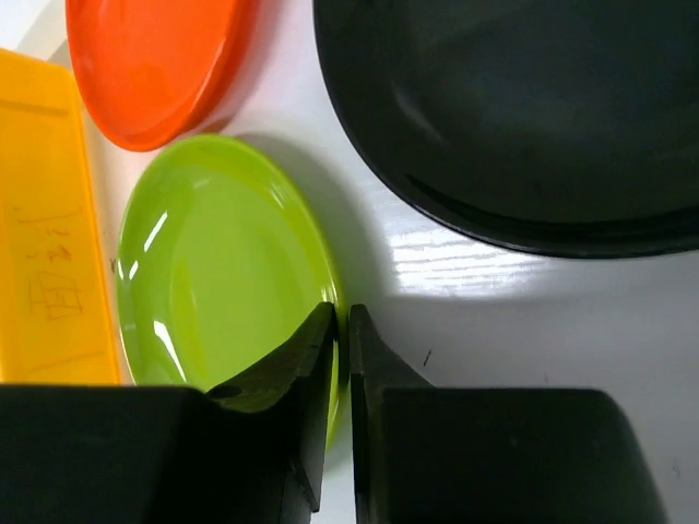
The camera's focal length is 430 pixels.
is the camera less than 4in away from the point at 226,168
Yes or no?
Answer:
No.
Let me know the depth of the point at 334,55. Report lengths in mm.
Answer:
Approximately 132mm.
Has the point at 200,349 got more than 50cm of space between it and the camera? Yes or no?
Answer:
No.
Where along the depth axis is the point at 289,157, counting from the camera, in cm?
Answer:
Roughly 16.7cm.
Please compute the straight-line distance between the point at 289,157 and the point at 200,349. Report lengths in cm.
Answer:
It comes to 10.7cm.
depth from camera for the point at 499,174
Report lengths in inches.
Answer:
Depth: 4.4in.
